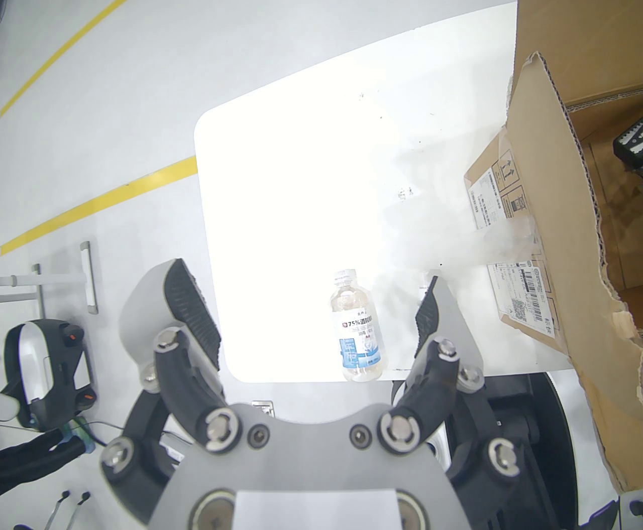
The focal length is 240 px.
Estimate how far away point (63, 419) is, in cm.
132.5
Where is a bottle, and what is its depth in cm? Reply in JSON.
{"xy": [358, 332], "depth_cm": 36.9}
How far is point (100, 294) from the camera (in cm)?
151.4
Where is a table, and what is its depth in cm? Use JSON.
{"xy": [301, 165], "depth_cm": 45.6}
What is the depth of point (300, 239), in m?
0.460
